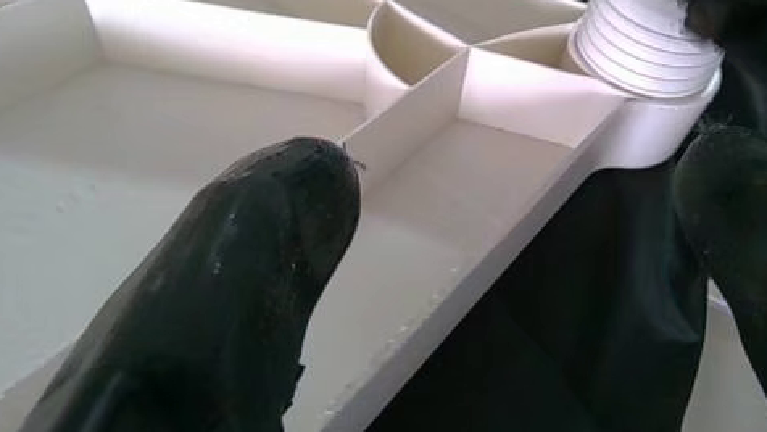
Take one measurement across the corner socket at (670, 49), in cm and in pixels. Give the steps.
Real size ~ 5.4 cm
Edge pixels: (587, 3), (715, 74)
Size in the image = sqrt((715 - 587)**2 + (74 - 3)**2) = 146 px
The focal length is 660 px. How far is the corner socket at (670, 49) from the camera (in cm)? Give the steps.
Distance from the camera = focal length * real size / size in the image = 660 * 5.4 / 146 = 24.4 cm
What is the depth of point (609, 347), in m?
0.20
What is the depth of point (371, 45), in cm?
23.7
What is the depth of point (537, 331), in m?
0.20
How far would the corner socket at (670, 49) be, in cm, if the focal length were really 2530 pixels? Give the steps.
Distance from the camera = focal length * real size / size in the image = 2530 * 5.4 / 146 = 93.6 cm
